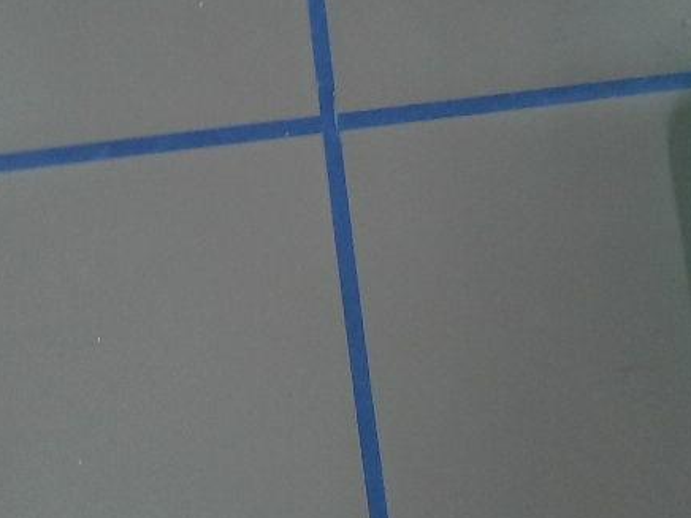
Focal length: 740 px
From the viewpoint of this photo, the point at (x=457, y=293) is 39.9 centimetres away.
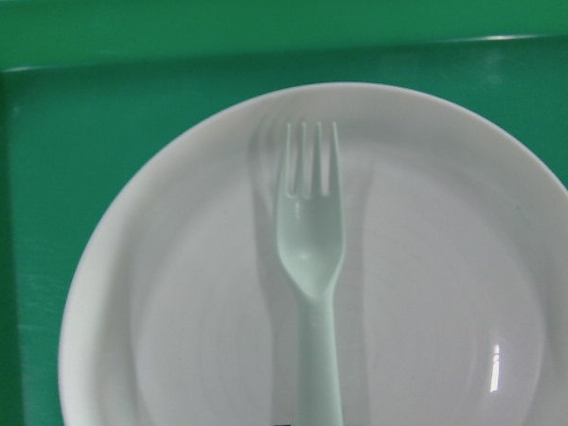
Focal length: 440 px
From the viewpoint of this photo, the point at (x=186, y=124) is 16.3 centimetres away.
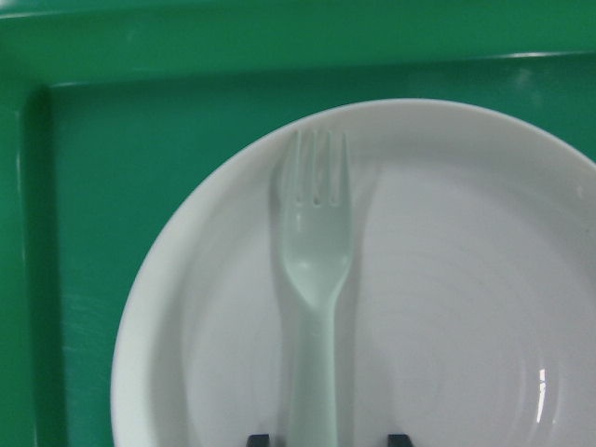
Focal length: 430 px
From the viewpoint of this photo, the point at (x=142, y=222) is 15.6 centimetres away.
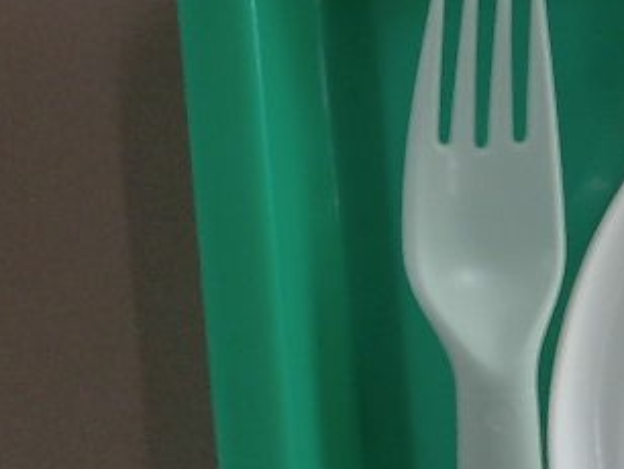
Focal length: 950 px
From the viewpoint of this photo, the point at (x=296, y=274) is 18.2 centimetres away.
